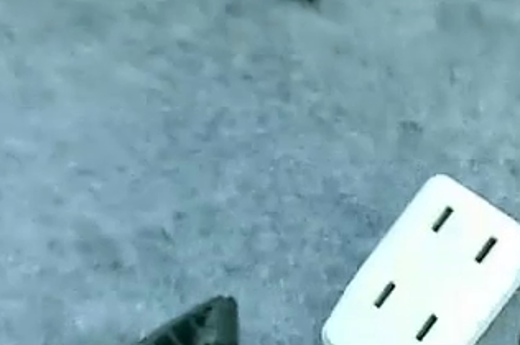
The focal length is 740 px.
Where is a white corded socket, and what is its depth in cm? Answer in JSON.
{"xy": [430, 289], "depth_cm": 16.6}
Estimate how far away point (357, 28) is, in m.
0.216
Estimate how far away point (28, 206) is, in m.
0.226
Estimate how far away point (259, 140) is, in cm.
21.2
